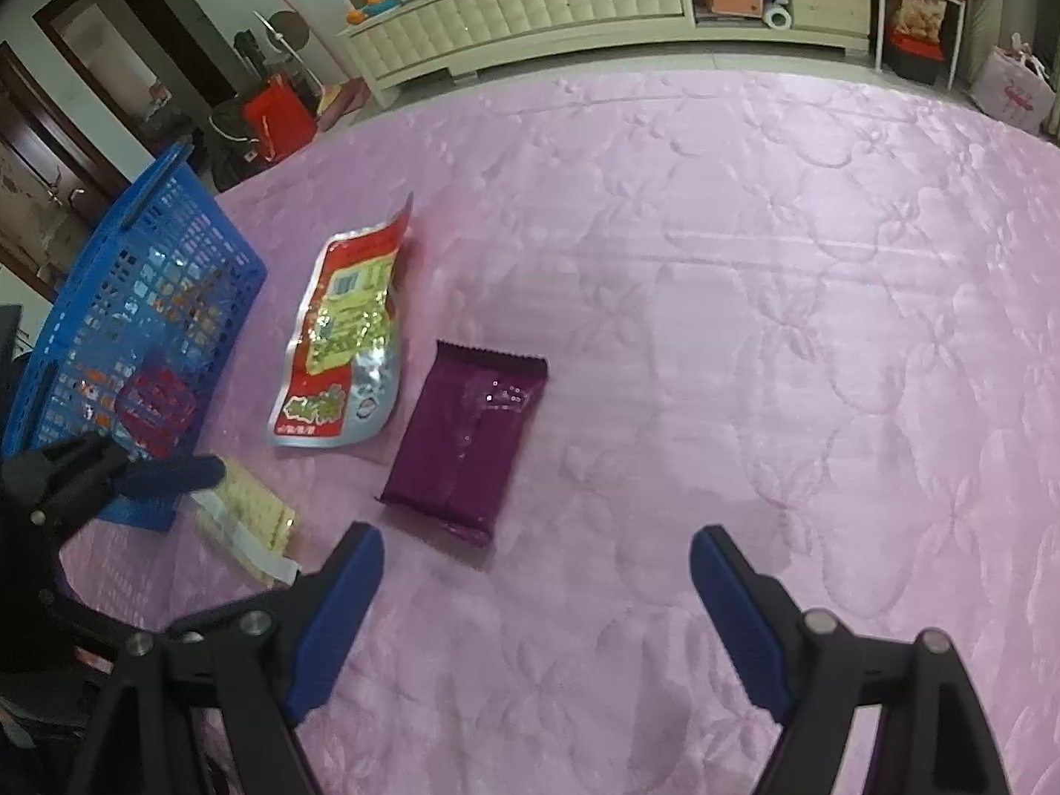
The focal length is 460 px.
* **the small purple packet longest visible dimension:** 0.070 meters.
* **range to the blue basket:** 0.195 meters.
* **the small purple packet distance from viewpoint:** 0.173 meters.
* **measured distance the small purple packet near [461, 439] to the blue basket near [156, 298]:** 0.214 meters.
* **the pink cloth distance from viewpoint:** 0.153 meters.
